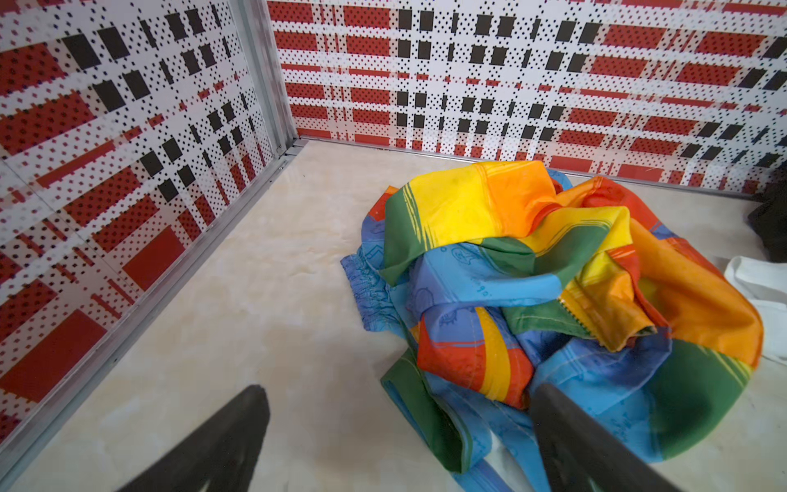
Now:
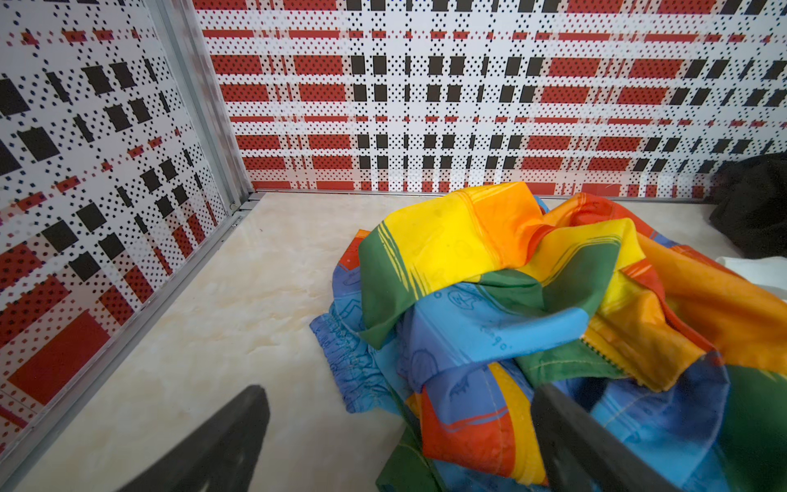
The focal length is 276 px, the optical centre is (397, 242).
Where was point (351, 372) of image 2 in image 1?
[370, 302]
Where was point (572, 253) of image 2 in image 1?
[565, 230]
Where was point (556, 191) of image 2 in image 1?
[591, 168]
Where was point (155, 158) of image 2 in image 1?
[218, 101]
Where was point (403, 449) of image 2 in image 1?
[403, 361]
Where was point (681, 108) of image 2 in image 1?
[752, 92]
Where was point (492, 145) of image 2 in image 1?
[531, 114]
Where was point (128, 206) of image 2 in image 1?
[198, 143]
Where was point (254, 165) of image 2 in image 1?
[299, 112]
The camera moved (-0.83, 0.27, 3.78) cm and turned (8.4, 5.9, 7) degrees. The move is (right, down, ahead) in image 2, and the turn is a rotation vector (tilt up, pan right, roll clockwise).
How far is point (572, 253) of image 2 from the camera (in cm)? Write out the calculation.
In image 1: (565, 230)
Lens distortion: small
Without the rotation = (565, 230) rotated by (-8.4, -5.9, -7) degrees = (528, 252)
Parallax in x = 528 - 572 = -44 px
Pixels from centre = 528 - 397 = 131 px
Depth = (focal length * move right - pixels from centre * move ahead) / parallax = (276 * (-0.83) - 131 * 3.78) / (-44) = (-229.08 - 495.18) / (-44) = -724.26 / (-44) = 16.5 cm
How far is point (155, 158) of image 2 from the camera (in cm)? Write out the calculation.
In image 1: (218, 101)
Lens distortion: small, but non-square pixels can throw off triangulation
Depth by eye: about 34.7 cm
